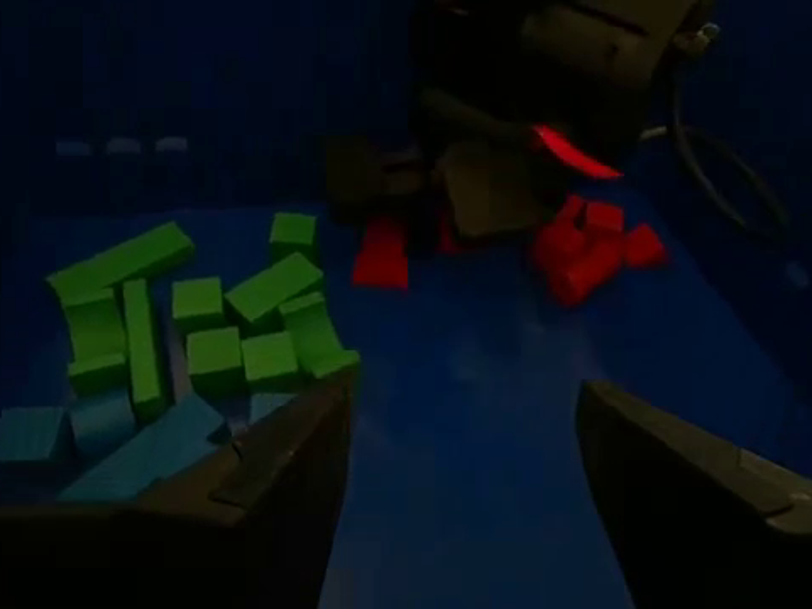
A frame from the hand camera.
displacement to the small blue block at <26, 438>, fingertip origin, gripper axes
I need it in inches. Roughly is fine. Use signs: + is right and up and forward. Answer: (-8, -4, 5)
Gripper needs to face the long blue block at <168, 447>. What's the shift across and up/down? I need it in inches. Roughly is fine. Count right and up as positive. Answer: (-5, -5)
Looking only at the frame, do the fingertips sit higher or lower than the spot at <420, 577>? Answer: higher
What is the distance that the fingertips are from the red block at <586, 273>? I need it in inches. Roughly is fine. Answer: 13
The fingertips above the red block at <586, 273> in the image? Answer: no
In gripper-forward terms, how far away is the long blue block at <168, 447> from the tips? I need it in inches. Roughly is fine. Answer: 6
